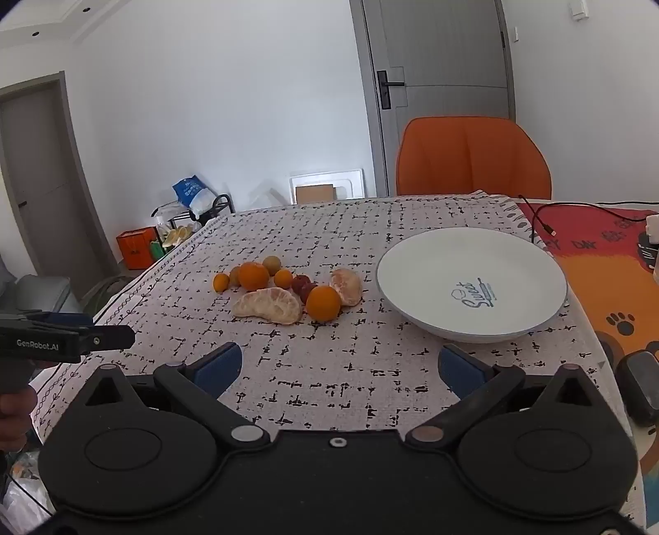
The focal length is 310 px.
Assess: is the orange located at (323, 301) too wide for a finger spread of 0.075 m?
no
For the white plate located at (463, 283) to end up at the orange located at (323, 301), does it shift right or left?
left
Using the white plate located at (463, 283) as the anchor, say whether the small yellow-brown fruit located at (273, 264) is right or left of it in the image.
left
